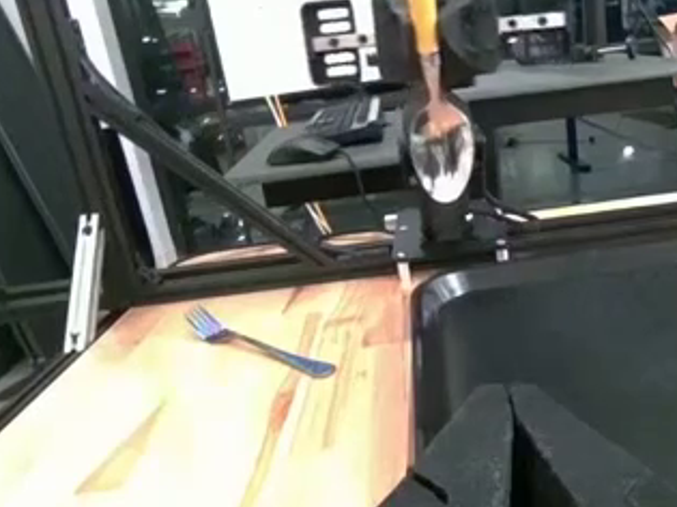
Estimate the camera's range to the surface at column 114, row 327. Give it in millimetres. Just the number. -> 745
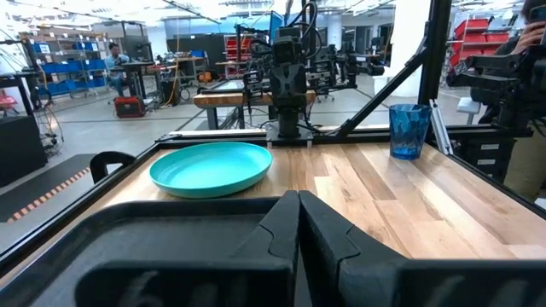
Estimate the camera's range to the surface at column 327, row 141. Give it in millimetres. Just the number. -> 752
